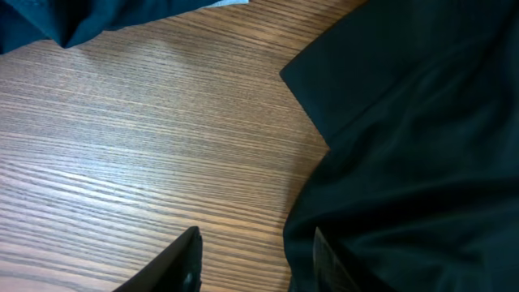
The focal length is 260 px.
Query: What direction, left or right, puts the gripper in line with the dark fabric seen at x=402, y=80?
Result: right
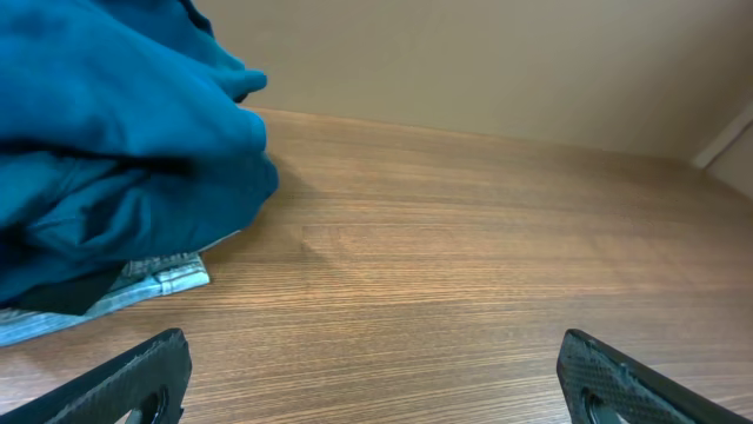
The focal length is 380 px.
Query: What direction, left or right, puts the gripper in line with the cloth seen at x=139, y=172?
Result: left
